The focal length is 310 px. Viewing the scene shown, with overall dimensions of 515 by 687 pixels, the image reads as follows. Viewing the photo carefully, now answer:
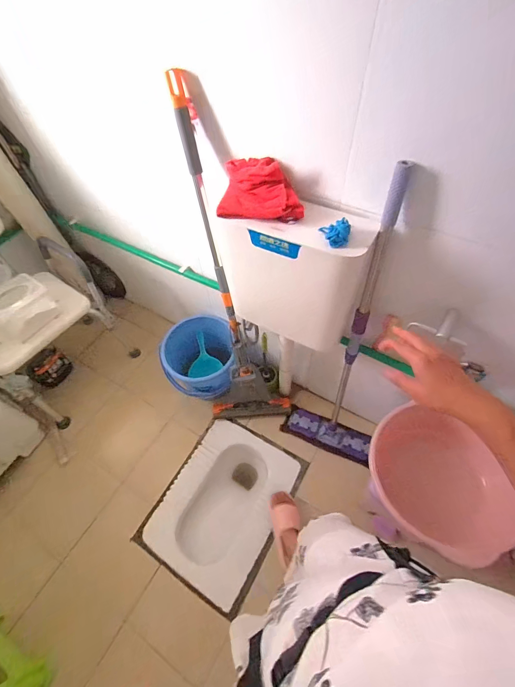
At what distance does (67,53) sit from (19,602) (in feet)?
5.802

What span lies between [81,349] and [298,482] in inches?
46.06

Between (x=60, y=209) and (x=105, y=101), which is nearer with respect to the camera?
(x=105, y=101)

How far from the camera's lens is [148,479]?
1402 millimetres

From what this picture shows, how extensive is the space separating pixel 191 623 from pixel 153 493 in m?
0.507

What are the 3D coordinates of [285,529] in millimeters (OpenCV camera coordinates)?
(95, 628, 1062)

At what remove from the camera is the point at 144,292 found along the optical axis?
1.663 m

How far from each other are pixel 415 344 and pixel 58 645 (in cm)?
143.3

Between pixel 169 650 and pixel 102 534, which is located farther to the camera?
pixel 102 534

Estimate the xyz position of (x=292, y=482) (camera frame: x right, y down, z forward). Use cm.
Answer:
(13.8, 54.7, 123.7)

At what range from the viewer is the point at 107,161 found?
120.5 centimetres

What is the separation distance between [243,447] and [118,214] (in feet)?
3.688

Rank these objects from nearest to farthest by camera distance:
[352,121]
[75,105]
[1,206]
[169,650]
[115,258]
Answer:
[352,121] → [169,650] → [75,105] → [1,206] → [115,258]

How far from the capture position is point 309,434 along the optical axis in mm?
1310

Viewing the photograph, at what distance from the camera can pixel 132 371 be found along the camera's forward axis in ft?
5.080

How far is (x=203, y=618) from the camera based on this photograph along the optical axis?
3.305 feet

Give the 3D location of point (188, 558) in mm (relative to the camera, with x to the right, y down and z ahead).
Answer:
(-246, 761, 1115)

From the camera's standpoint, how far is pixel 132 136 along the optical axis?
113.1 centimetres

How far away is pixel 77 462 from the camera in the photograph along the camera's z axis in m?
1.361

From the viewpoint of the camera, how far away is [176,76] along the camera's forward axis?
605 mm

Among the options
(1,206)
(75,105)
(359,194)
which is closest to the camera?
(359,194)

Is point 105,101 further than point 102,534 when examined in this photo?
No

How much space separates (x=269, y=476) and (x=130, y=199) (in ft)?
4.153
